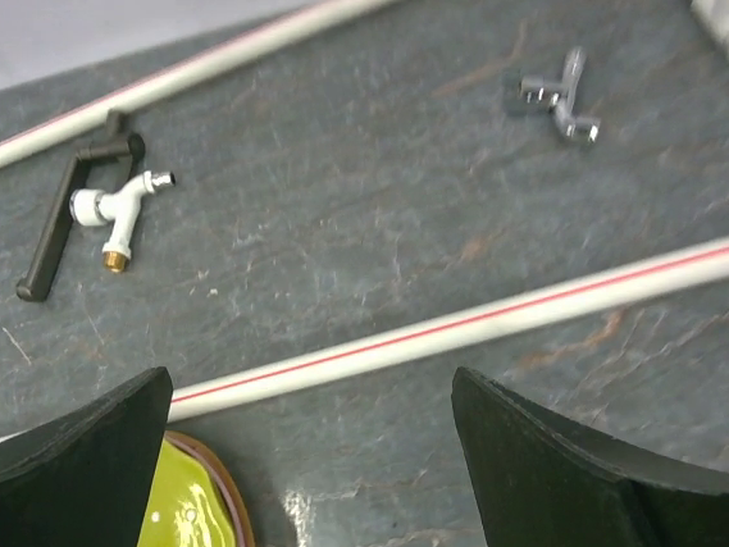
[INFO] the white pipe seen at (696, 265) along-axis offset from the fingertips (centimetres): 14.7
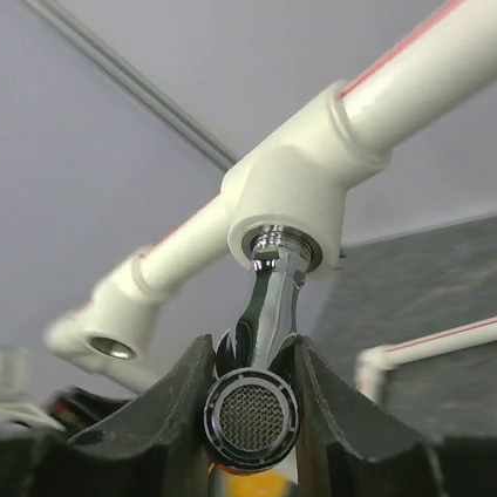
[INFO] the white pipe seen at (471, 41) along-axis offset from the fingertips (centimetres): 3.9
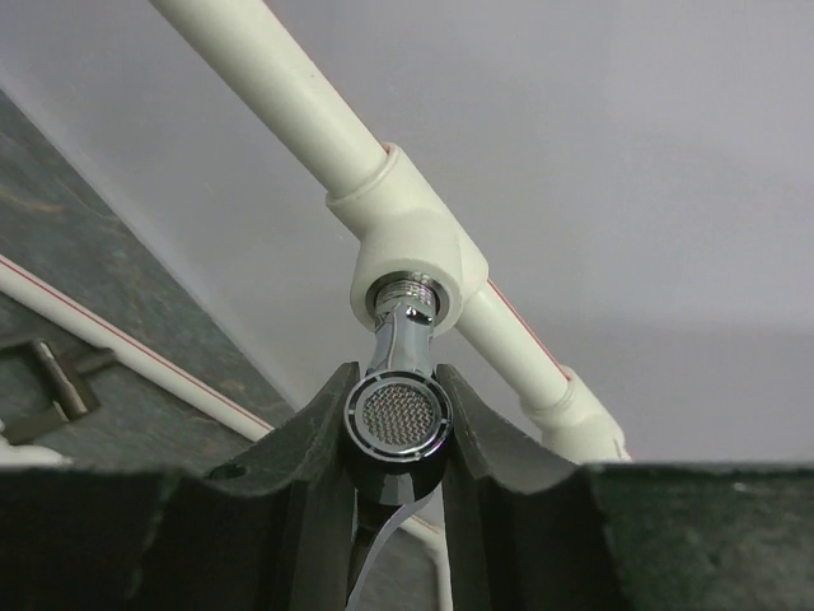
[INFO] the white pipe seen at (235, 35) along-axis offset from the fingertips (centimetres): 6.7
